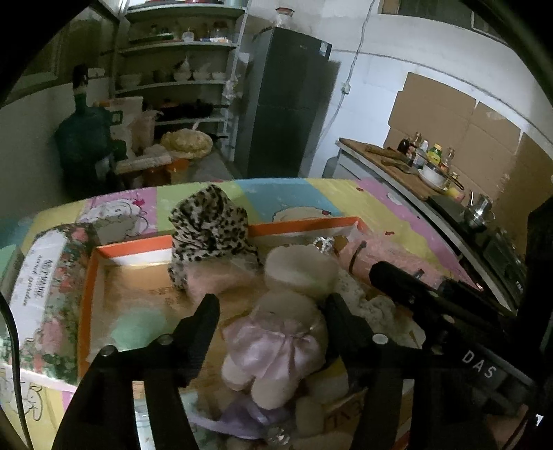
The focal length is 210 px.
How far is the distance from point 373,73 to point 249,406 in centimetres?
195.3

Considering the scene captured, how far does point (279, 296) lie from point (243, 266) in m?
0.05

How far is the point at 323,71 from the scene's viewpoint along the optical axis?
1371 mm

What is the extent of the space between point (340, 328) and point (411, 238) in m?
0.30

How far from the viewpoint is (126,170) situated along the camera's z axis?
0.67 m

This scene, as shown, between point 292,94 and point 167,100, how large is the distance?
109.5 cm

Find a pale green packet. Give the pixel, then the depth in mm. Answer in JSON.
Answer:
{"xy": [137, 325], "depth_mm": 134}

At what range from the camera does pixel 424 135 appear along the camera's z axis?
987 mm

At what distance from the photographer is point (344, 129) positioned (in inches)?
64.39

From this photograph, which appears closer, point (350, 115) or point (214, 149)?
point (214, 149)

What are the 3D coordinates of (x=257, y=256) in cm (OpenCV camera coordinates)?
(-1.5, 1.3, 18.9)

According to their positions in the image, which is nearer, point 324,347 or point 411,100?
point 324,347

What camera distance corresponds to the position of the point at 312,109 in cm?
167.4

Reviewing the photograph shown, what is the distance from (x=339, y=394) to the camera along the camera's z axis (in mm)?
102

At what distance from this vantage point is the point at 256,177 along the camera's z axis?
1.96 meters

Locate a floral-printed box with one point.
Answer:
[45,287]

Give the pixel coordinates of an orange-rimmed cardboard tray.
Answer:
(91,277)

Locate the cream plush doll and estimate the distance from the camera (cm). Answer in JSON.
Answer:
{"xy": [283, 312], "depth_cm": 11.2}

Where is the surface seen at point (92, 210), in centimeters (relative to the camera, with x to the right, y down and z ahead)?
(-26.2, -4.6, 22.0)

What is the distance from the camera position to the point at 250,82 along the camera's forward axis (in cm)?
147.0
